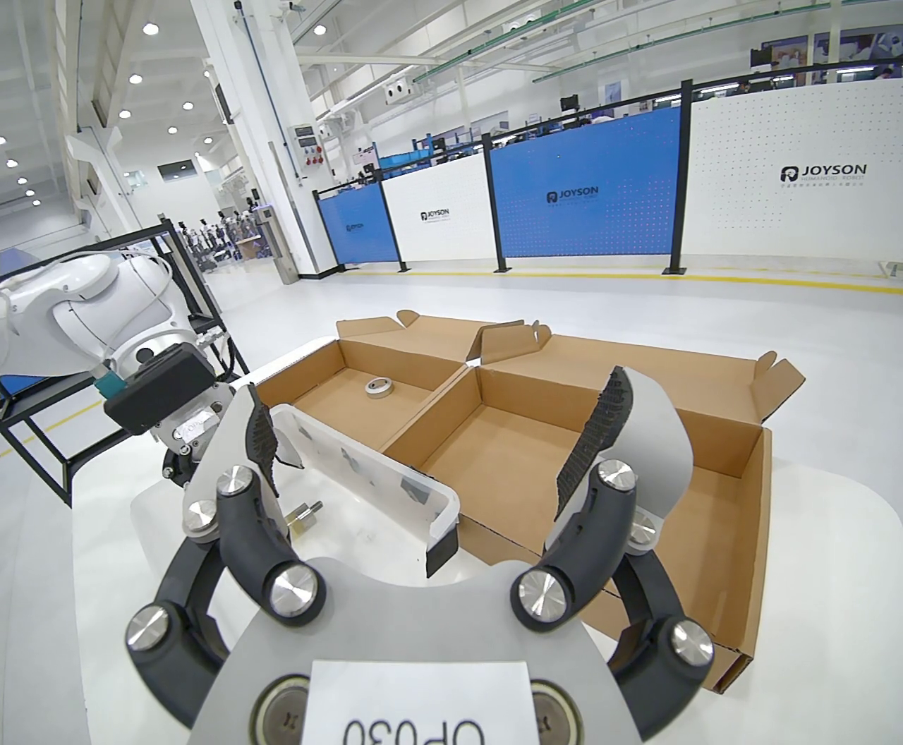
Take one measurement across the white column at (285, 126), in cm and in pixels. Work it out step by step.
Actual size ≈ 89.4 cm
Opposite edges: (238, 141), (315, 118)
Size in pixels = sqrt((315 - 238)^2 + (141 - 118)^2) = 80 px
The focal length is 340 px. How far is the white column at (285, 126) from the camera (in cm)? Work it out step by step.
Depth = focal length * actual size / size in pixels = 340 * 89.4 / 80 = 380.0 cm
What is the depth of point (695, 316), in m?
1.857
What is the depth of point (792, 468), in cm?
31.0
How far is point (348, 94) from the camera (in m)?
5.430
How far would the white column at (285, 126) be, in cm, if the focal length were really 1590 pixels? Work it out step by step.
Depth = focal length * actual size / size in pixels = 1590 * 89.4 / 80 = 1776.8 cm
